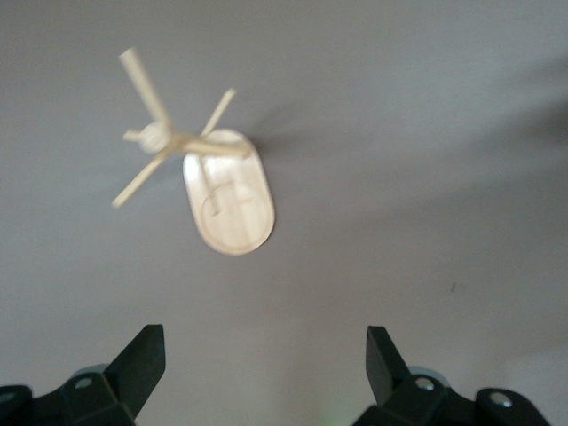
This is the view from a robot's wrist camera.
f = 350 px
- How far away from the viewer does the spot at pixel (91,38) sit? Roughly is fine.
- Along the camera's viewing axis, the spot at pixel (91,38) is 0.57 m out.
- Depth to the spot at pixel (224,210), please. Roughly is fine.
- From where the picture was taken, the spot at pixel (224,210) is about 0.60 m away.
- Depth to the spot at pixel (271,404), please. Roughly is fine.
- Judging by eye, the spot at pixel (271,404) is 0.67 m from the camera.
- What depth would a depth sensor at the camera report for the spot at pixel (429,215)? Roughly is fine.
- Judging by eye, the spot at pixel (429,215) is 0.61 m from the camera.
